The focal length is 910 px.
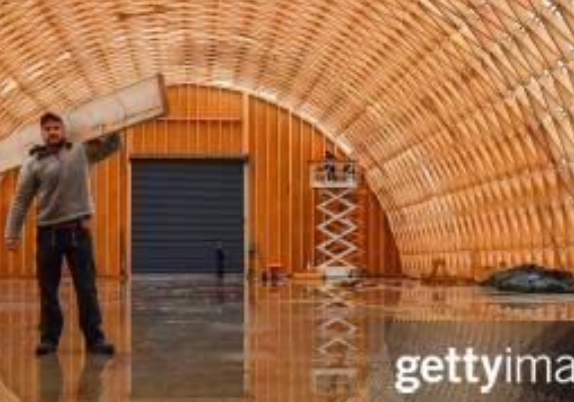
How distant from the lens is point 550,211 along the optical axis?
51390 mm

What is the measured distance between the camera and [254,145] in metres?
77.0

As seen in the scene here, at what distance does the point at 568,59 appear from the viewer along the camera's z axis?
42.0m

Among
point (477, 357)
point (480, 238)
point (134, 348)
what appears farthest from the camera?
point (480, 238)

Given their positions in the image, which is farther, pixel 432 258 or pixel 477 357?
pixel 432 258

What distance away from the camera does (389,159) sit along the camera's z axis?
7222 centimetres

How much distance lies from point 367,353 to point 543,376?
2811 mm

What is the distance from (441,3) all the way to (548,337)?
37.7m

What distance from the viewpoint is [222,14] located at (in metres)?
62.0

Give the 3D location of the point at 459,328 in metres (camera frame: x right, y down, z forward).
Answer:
(2.67, 1.99, 14.18)

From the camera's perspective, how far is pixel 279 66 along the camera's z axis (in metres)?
69.8

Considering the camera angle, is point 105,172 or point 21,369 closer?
point 21,369

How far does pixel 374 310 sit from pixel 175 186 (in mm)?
55459

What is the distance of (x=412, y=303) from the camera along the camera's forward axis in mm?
24460

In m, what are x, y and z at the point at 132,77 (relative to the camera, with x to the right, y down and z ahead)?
(-13.14, -10.41, 76.62)

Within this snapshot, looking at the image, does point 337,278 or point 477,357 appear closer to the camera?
point 477,357

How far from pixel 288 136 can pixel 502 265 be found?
26.8 meters

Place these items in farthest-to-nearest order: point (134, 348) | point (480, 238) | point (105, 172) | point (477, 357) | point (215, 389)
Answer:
point (105, 172) > point (480, 238) > point (134, 348) > point (477, 357) > point (215, 389)

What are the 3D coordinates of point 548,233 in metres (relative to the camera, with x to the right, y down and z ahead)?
(14.65, 1.87, 51.82)

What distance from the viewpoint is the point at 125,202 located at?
243 ft

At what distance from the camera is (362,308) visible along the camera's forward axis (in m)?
22.2

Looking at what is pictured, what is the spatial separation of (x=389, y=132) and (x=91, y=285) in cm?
5937

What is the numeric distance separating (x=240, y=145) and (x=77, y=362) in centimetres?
6734
